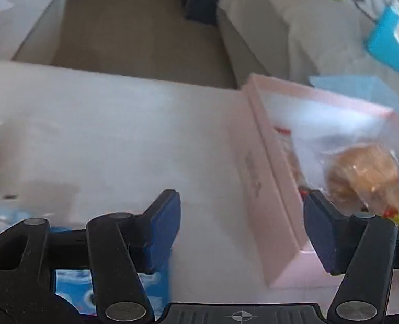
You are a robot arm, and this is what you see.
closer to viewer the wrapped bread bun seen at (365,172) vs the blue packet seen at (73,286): blue packet
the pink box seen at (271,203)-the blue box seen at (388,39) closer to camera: pink box
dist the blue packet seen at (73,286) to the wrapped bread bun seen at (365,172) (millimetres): 270
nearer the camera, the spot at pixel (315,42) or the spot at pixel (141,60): spot at pixel (315,42)
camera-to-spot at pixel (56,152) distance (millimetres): 307
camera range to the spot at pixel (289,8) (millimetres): 1156
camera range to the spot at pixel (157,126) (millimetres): 375
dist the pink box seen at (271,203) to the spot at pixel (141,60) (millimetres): 1328
